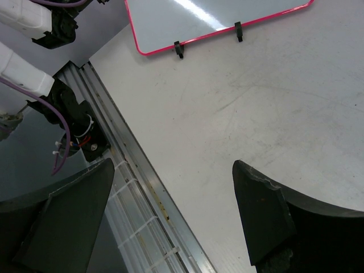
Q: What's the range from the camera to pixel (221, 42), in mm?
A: about 530 mm
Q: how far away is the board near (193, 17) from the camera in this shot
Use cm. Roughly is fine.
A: about 53 cm
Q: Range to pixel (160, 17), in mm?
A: about 566 mm
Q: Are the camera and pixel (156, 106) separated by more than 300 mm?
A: yes
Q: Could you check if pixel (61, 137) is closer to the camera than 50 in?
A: yes
